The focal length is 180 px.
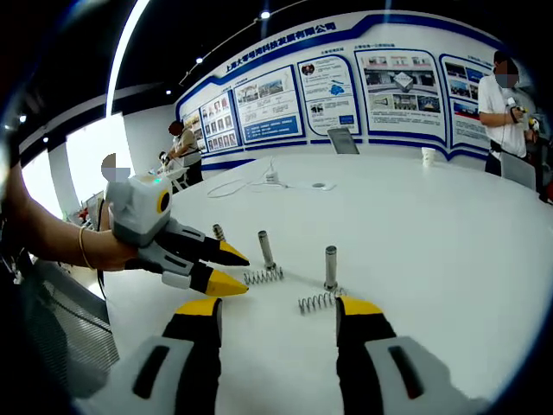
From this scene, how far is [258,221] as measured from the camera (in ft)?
1.261

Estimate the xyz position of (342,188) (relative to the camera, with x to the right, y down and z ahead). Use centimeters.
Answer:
(17.8, -7.3, 49.2)

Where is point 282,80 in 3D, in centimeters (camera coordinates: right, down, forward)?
(3.0, -183.6, 201.8)

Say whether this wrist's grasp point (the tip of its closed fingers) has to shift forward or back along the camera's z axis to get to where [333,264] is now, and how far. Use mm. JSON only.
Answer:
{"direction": "forward", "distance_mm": 53}

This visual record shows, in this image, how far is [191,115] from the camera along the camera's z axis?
3.437 m

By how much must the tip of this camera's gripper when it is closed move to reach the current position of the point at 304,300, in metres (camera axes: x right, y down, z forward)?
(0.023, 0.032, 0.055)

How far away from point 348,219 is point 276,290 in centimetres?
20.1

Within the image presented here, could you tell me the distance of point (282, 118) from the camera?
7.625ft

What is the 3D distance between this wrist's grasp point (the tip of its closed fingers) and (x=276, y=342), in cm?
6.6

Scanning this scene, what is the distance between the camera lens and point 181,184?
216.3 cm

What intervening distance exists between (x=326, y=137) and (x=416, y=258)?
222.5cm

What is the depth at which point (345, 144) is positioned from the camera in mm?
1317

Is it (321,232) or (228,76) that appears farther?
(228,76)

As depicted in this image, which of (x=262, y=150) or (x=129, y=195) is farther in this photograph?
(x=262, y=150)

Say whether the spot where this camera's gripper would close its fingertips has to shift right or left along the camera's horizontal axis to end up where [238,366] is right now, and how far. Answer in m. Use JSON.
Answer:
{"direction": "left", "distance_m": 0.042}

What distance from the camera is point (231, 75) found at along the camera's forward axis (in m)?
2.377

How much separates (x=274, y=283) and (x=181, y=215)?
16.53 inches

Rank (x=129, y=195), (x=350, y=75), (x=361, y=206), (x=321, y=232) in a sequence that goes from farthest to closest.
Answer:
(x=350, y=75) > (x=361, y=206) > (x=321, y=232) > (x=129, y=195)

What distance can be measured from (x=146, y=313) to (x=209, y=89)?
3.865 meters

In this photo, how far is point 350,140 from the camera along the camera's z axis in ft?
4.591

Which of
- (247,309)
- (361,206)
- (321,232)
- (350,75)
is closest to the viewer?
(247,309)

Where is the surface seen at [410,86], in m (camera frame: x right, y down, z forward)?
(1.400, -1.368, 1.182)

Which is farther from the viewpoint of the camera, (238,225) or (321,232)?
(238,225)

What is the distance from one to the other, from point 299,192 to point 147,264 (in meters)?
0.428

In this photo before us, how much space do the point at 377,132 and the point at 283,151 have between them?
4.524 feet

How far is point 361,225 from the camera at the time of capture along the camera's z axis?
306mm

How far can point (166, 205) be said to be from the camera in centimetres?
17.6
